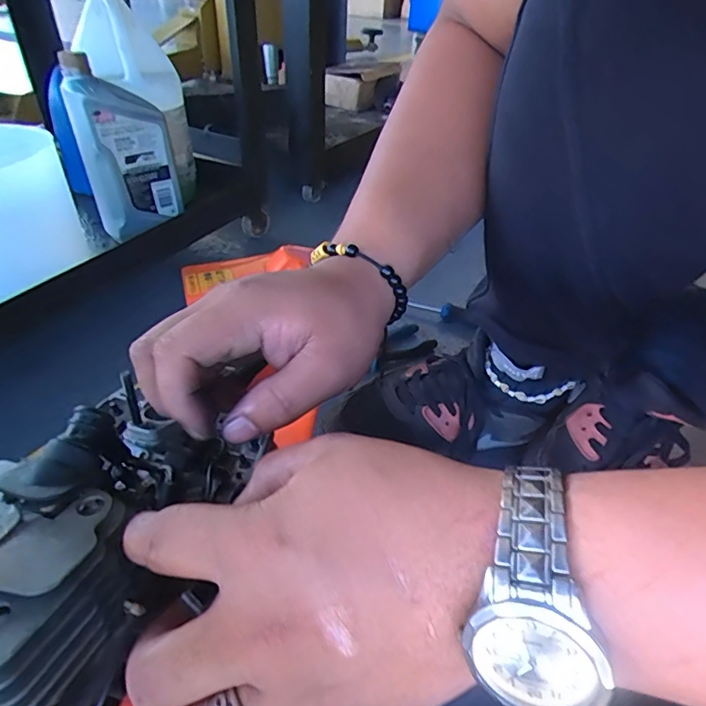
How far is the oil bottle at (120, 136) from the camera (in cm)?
63.9
